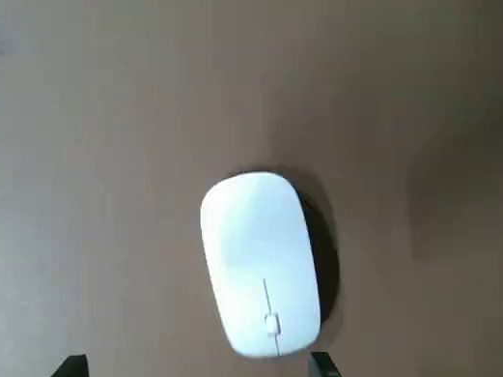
Planning a pinch grasp on the white mouse: how wide is it? A rough figure will do. -> about 0.06 m
The white mouse, length end to end? A rough figure will do. -> about 0.11 m
